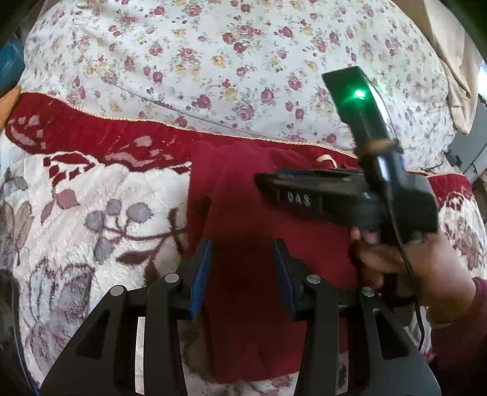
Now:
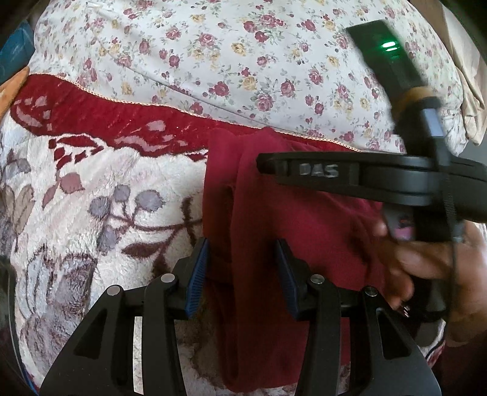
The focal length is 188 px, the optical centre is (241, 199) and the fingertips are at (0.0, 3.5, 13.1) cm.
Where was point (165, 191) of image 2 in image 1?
[152, 203]
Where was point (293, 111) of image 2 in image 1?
[274, 118]
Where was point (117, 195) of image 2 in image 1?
[109, 209]
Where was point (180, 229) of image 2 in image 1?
[167, 237]
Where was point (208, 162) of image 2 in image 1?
[192, 175]
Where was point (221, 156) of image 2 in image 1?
[202, 168]
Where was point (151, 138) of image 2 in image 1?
[139, 154]
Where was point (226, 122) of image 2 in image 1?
[210, 133]
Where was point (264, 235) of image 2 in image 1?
[245, 237]
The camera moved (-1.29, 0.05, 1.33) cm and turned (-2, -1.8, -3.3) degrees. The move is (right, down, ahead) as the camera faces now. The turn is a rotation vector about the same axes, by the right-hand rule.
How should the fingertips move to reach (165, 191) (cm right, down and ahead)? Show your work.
Same point in image 1: (152, 203)
Lens distortion: small
Without the rotation = (152, 203) rotated by (2, 1.8, 3.3) degrees = (159, 192)
Shift in x = 159 - 165 = -6 px, too small to triangulate
Depth ≈ 16.7 cm
Right of the camera ≈ -7.2 cm
Down from the camera ≈ -0.7 cm
From the fingertips = (right, down, depth) - fingertips = (-7.2, -0.7, 16.7) - (0.0, 3.5, 13.1) = (-7.2, -4.2, 3.6) cm
If I closed now, would that point be between the fingertips? no
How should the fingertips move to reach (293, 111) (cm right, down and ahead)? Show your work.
Same point in image 1: (274, 118)
Lens distortion: too large to triangulate
Depth ≈ 29.3 cm
Right of the camera ≈ 9.2 cm
Down from the camera ≈ -15.3 cm
From the fingertips = (right, down, depth) - fingertips = (9.2, -15.3, 29.3) - (0.0, 3.5, 13.1) = (9.2, -18.8, 16.2) cm
If I closed now, would that point be between the fingertips? no
